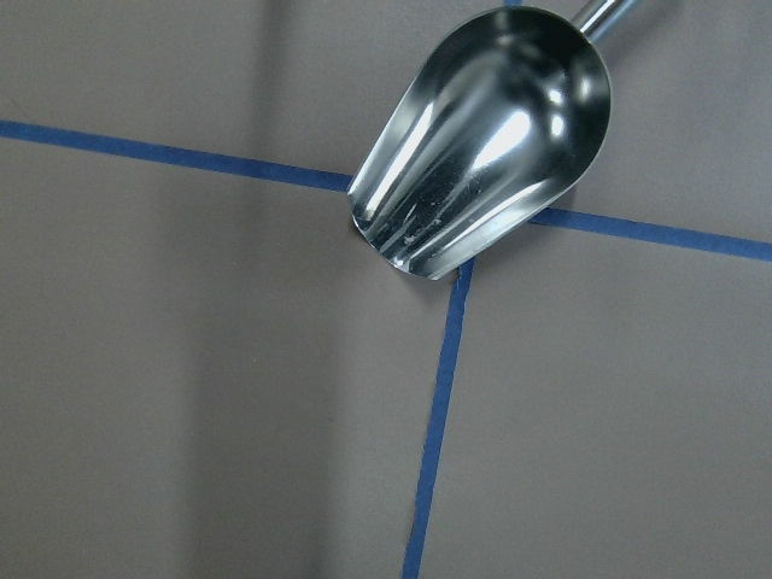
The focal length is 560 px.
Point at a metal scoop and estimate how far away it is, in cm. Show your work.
Position in the image: (497, 127)
Edges: (421, 71), (578, 177)
Span in pixels = sqrt((578 - 421)^2 + (177 - 71)^2) = 189 px
Real span ≈ 9.5 cm
Depth = focal length * real span / span in pixels = 560 * 9.5 / 189 = 28.1 cm
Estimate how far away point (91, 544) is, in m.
0.343
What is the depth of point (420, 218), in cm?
30.8
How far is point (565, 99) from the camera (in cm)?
28.2
